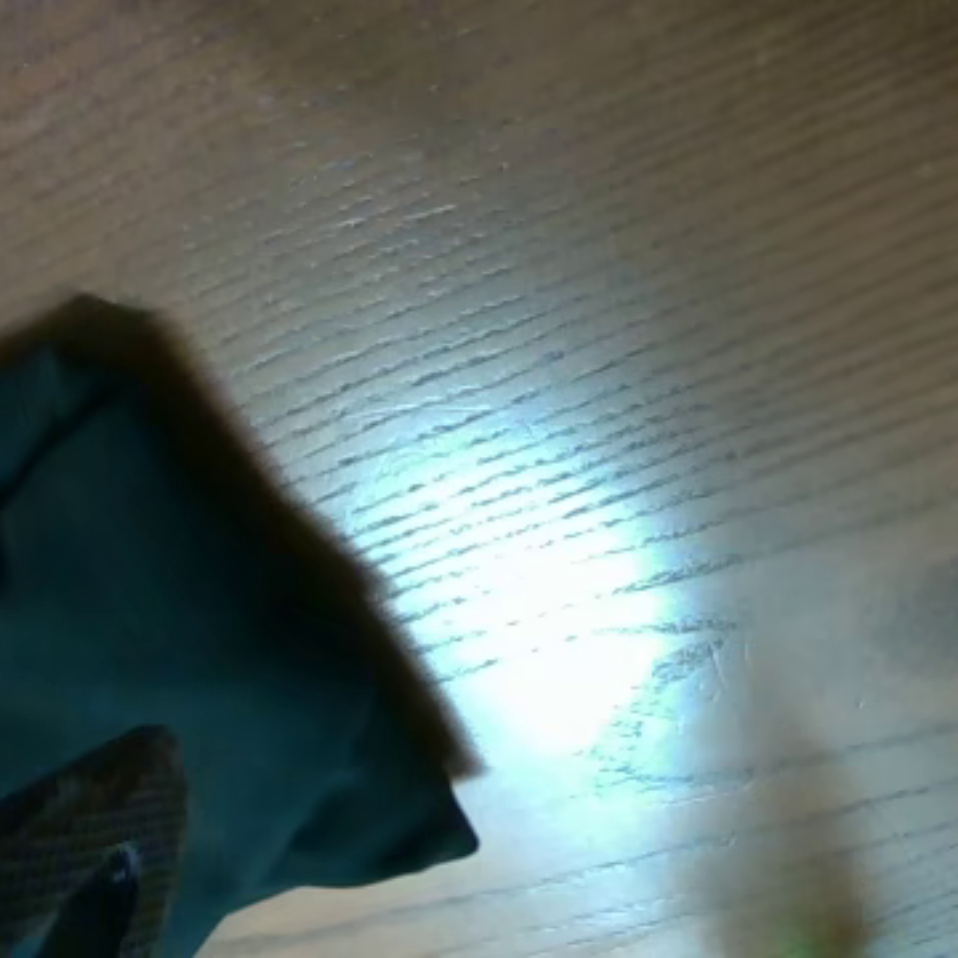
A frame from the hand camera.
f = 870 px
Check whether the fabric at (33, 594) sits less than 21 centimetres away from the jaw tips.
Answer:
Yes
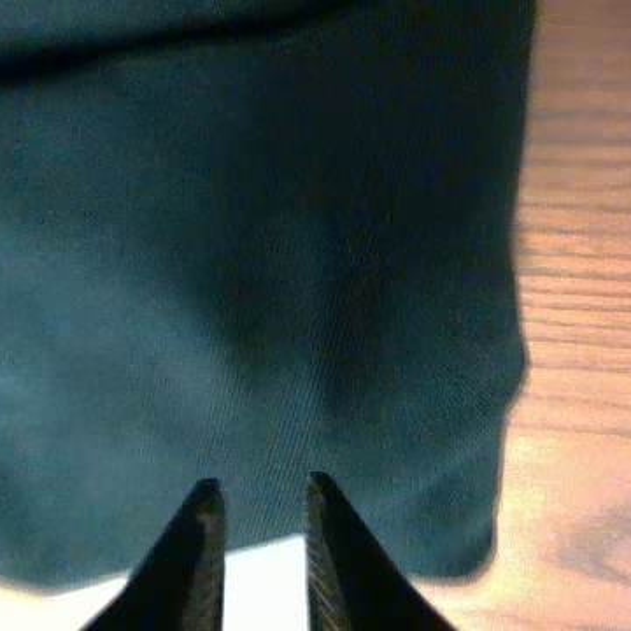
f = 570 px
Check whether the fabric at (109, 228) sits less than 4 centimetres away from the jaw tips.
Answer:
No
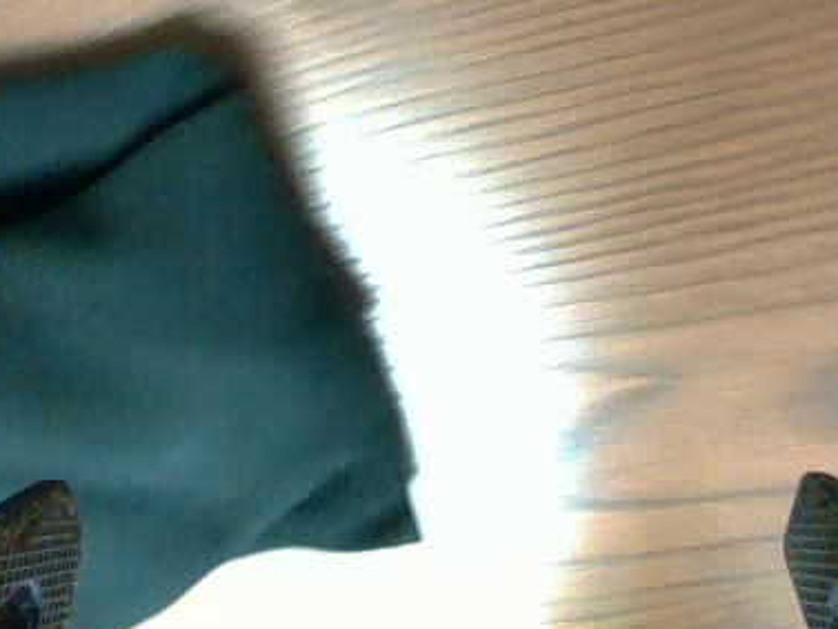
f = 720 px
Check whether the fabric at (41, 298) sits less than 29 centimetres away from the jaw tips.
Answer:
Yes
